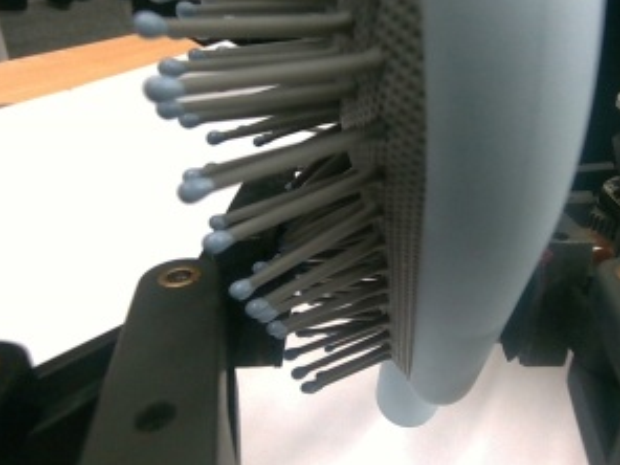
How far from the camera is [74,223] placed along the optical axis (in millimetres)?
319

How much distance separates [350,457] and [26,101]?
0.381 meters

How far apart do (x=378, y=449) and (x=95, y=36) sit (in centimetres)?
182.7

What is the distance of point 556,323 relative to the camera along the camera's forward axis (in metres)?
0.085

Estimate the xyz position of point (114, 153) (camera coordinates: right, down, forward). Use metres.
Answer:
(-0.153, -0.062, 0.377)

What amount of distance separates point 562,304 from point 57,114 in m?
0.423

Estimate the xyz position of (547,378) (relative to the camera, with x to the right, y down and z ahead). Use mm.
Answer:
(166, 102, 300)

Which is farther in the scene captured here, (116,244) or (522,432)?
(116,244)

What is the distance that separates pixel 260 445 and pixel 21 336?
0.455 ft

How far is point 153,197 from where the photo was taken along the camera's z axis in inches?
13.83

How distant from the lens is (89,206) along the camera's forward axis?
33.2 cm

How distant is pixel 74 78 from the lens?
45.6 centimetres

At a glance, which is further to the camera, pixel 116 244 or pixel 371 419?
pixel 116 244

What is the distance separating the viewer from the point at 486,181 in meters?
0.052

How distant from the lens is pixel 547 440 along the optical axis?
26.6cm

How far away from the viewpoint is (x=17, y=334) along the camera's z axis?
257 mm

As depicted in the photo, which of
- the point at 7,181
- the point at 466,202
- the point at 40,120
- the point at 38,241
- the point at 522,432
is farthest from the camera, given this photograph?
the point at 40,120

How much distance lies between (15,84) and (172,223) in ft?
0.752

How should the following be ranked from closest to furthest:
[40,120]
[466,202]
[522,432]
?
[466,202] < [522,432] < [40,120]

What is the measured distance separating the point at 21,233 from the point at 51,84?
20.2cm

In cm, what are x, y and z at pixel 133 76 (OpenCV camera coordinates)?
(-17.1, -15.3, 46.6)

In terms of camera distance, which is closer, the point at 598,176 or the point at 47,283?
the point at 598,176

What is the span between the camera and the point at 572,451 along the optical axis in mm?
263
